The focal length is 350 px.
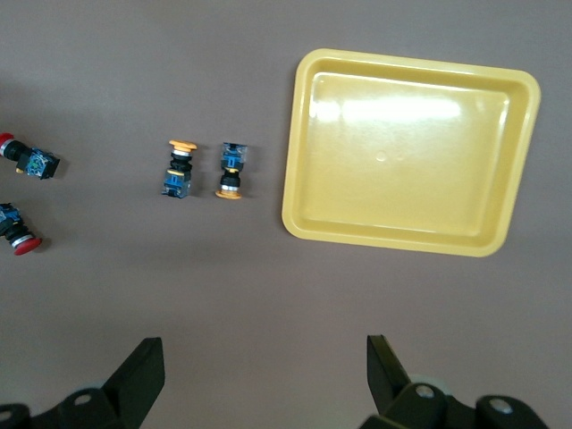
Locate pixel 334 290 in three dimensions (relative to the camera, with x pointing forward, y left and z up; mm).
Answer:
(555, -75, -119)

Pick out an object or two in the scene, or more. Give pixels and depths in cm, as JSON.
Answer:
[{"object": "yellow tray", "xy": [412, 231], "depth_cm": 53.1}]

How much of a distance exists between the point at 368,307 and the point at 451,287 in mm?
136

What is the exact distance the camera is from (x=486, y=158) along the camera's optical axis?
20.06 inches

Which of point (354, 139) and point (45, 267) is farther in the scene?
point (45, 267)

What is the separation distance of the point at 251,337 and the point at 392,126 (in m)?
0.40

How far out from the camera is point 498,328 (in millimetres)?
562

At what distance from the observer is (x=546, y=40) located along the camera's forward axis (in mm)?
472

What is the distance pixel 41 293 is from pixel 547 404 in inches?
34.48

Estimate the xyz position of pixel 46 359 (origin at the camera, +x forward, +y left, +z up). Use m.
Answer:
(0.596, 0.421, -0.250)

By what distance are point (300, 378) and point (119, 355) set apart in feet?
1.03

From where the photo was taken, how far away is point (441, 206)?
1.726 ft

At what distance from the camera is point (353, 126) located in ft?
1.65

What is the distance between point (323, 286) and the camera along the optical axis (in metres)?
0.55

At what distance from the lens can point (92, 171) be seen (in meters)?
0.53

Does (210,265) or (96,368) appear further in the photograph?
(96,368)

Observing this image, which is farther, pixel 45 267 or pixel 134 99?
pixel 45 267

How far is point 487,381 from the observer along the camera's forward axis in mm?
581
